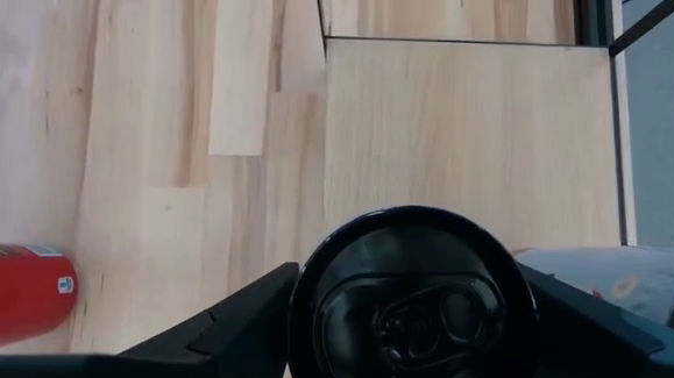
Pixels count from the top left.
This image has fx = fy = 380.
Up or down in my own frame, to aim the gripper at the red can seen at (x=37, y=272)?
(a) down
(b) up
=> a
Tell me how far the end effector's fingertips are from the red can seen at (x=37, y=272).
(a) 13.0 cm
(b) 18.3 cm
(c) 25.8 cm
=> c
